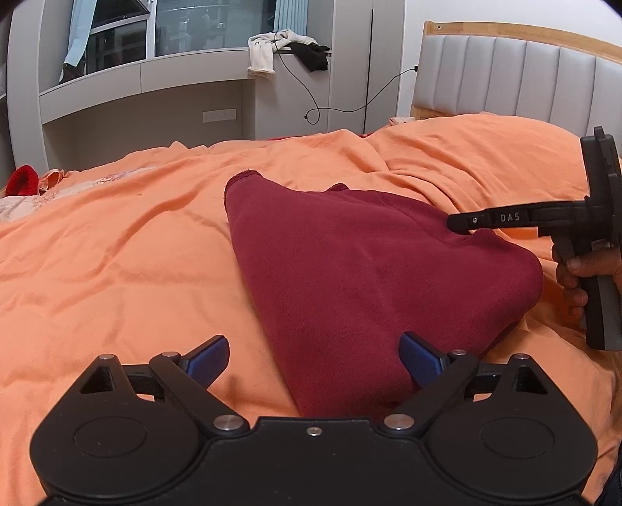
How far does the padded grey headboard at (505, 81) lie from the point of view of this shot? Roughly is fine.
From the lens, the padded grey headboard at (505, 81) is about 82 cm away.

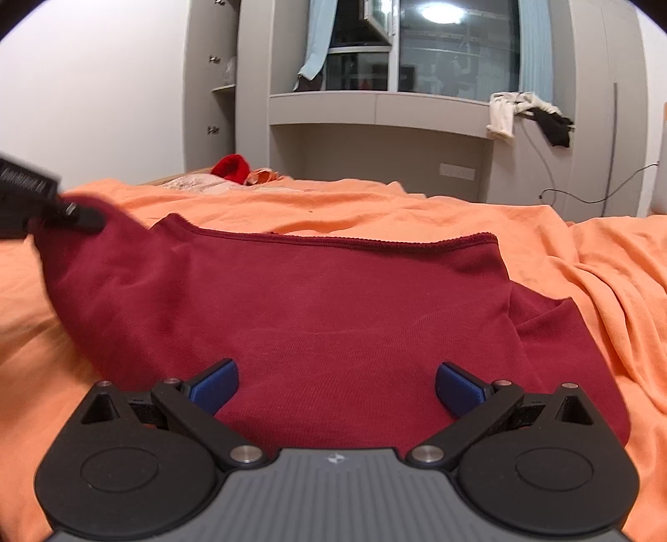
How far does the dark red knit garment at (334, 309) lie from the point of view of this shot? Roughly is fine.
From the lens, the dark red knit garment at (334, 309) is about 25 cm away.

